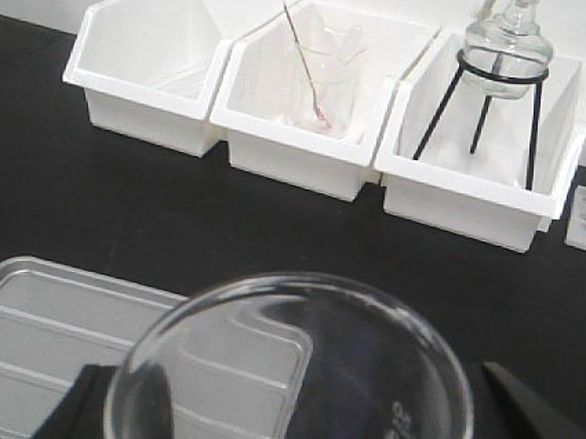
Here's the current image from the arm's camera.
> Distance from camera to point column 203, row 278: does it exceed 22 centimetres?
yes
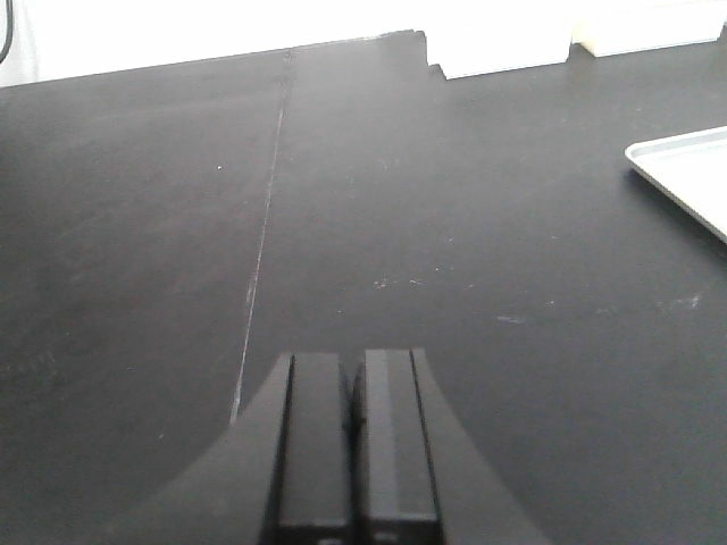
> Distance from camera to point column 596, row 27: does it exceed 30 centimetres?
yes
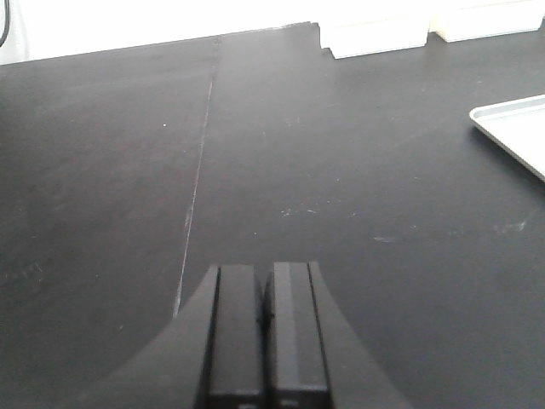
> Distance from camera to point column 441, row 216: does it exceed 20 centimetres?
yes
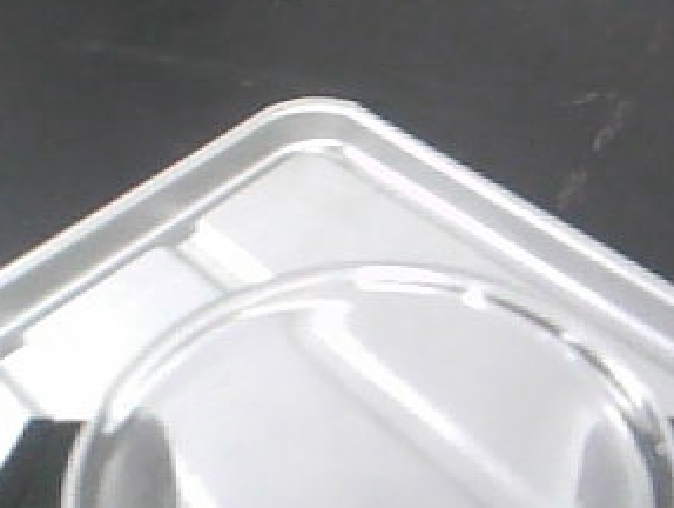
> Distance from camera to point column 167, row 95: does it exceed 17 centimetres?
yes
